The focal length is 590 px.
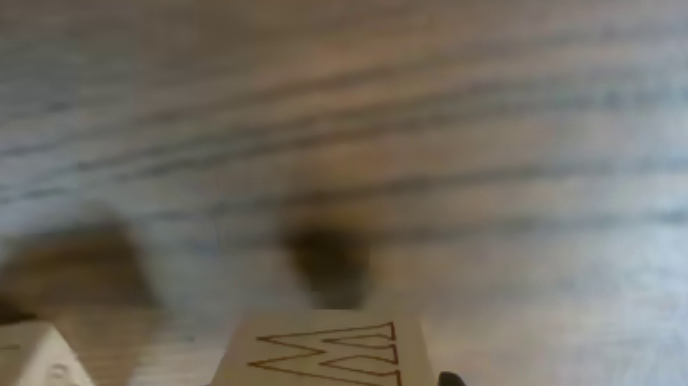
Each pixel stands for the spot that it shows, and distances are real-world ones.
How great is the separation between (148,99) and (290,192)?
0.03 metres

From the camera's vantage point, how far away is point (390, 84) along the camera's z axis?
0.283 ft

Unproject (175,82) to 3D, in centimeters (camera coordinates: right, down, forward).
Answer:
(-2.5, -1.6, 8.7)

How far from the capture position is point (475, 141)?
0.297 ft

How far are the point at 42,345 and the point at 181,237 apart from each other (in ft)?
0.12

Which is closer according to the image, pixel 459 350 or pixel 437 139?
pixel 437 139

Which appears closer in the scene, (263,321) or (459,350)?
(263,321)

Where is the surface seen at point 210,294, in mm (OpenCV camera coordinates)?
(-25, 19, 108)

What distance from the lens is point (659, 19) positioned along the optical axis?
0.265 ft

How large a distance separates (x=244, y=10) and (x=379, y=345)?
0.05m

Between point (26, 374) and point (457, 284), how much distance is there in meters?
0.08

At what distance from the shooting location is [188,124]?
0.09m

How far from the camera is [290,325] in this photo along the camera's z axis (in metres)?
0.09

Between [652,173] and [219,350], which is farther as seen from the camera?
[219,350]

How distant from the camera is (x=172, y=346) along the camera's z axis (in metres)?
0.12

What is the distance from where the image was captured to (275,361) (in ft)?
0.26

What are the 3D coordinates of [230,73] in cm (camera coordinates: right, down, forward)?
(-1.7, -1.7, 8.6)

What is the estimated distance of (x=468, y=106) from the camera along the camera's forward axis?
8.8cm

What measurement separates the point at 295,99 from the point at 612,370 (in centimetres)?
8.1

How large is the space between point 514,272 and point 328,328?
3.6 cm

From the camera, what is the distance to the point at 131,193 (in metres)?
0.10
